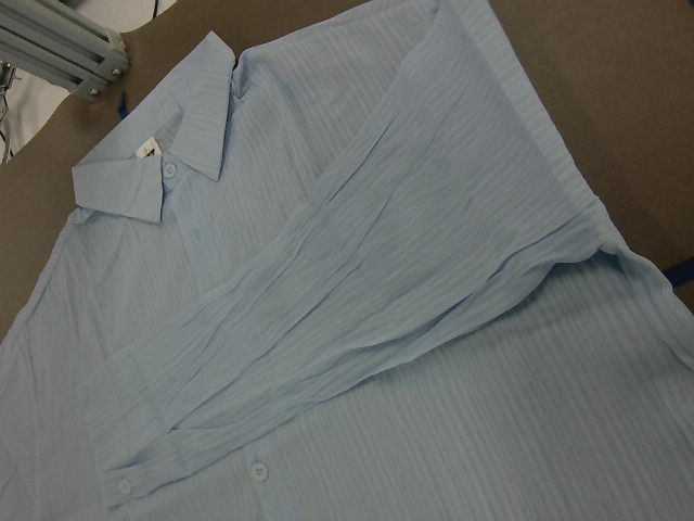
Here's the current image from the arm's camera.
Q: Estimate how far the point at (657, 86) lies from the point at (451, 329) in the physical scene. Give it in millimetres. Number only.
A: 175
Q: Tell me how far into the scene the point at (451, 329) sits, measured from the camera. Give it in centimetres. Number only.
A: 30.1
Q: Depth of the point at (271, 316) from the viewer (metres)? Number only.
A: 0.367
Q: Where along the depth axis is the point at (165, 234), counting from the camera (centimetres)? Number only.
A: 43.1
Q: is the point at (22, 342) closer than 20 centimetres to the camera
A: no
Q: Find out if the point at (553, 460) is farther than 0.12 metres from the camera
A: yes
